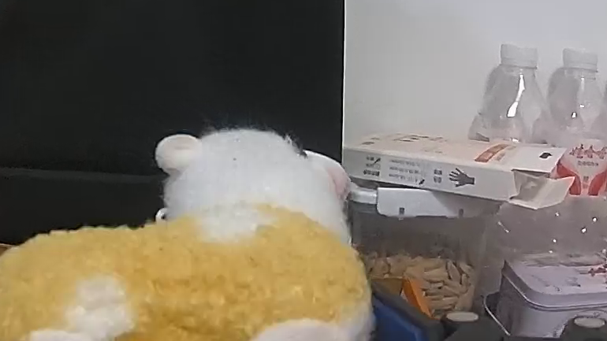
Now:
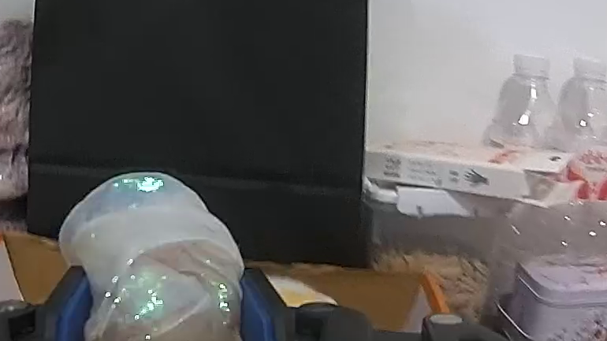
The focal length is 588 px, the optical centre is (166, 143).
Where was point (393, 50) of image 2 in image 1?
[373, 39]
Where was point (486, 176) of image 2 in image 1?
[473, 175]
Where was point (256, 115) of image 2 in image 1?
[226, 113]
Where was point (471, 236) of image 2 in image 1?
[457, 234]
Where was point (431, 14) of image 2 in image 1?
[412, 2]
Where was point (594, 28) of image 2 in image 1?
[584, 15]
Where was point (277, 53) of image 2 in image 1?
[248, 46]
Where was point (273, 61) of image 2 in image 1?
[244, 56]
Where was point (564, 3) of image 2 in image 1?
out of view
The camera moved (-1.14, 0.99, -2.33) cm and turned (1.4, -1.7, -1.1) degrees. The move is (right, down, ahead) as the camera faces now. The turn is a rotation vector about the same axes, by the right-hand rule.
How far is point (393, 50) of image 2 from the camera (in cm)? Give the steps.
Same point in image 1: (373, 39)
Lens distortion: too large to triangulate
Estimated depth: about 47.9 cm
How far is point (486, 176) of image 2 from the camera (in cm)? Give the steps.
Same point in image 1: (473, 175)
Lens distortion: too large to triangulate
Estimated depth: about 34.8 cm
